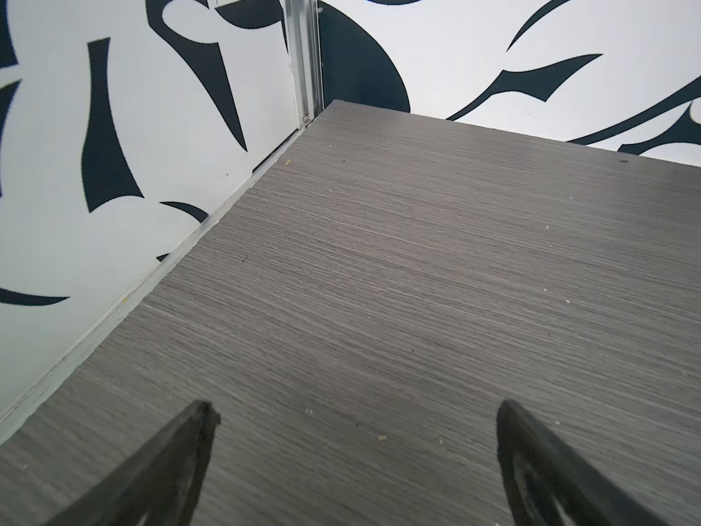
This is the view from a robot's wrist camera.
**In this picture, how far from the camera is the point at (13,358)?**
about 21.2 centimeters

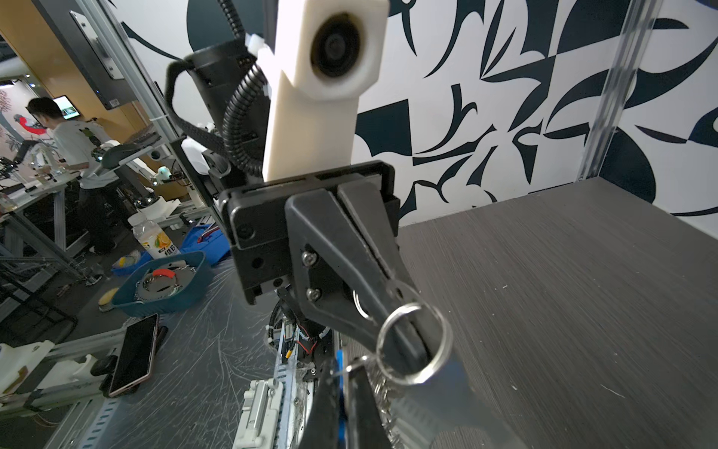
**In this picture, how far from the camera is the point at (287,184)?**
about 12.9 centimeters

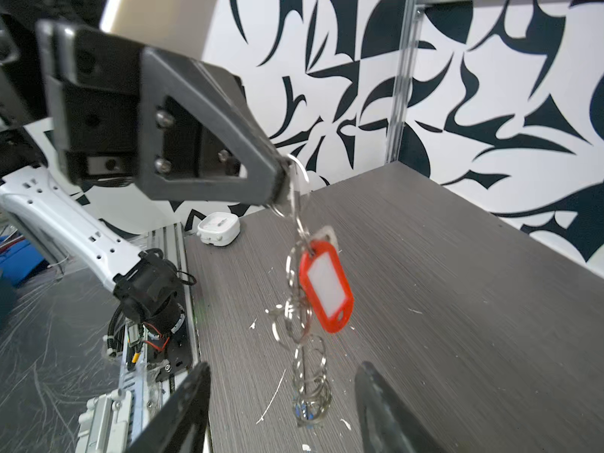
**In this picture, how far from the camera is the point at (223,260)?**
about 58.4 centimeters

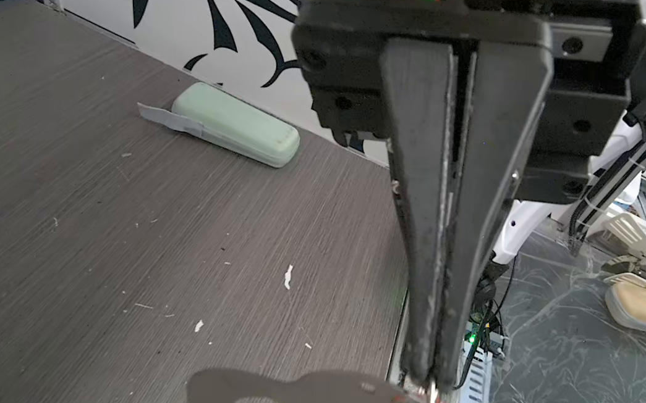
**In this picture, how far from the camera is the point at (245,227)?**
about 58.1 centimeters

